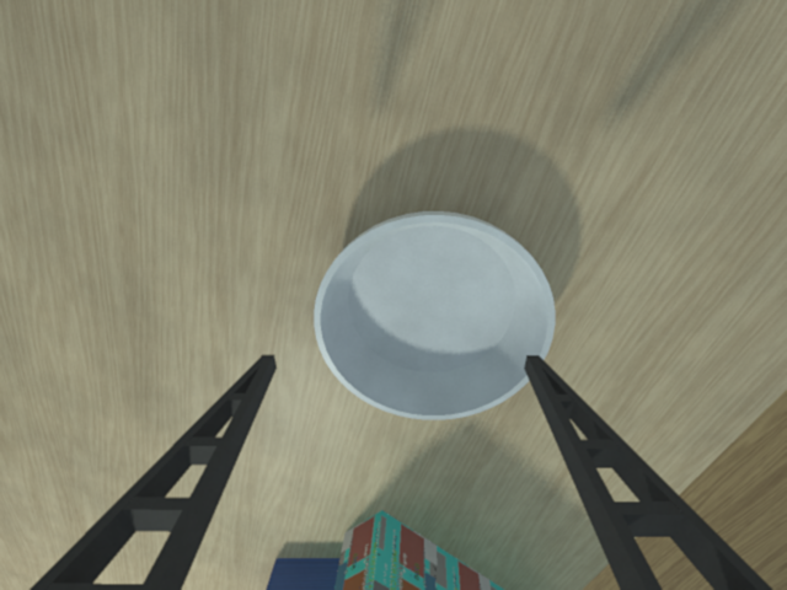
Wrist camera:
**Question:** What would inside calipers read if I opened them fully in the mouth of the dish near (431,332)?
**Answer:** around 11.4 cm

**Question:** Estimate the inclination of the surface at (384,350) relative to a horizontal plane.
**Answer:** around 2 deg

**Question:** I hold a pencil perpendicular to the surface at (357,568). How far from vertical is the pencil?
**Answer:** around 90 deg

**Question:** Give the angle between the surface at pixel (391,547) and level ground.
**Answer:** around 90 deg

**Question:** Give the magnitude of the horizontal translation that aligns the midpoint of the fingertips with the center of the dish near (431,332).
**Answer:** around 2.2 cm

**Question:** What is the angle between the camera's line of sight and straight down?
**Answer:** around 27 deg

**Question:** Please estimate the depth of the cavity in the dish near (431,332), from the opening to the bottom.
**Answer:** around 2.7 cm

